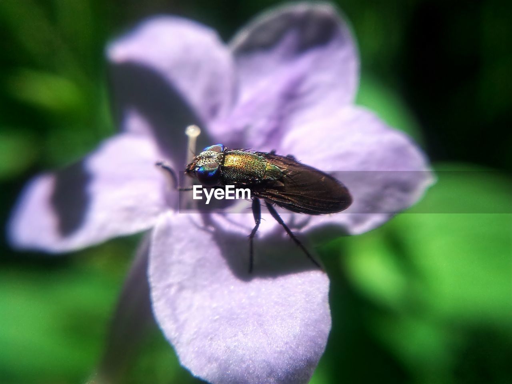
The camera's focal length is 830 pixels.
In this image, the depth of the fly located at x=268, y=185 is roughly 4.5 centimeters.
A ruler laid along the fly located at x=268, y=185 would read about 1.0 centimeters.
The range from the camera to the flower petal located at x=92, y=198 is 4.7 centimeters.
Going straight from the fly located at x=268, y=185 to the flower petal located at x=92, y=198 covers 1.0 centimeters.
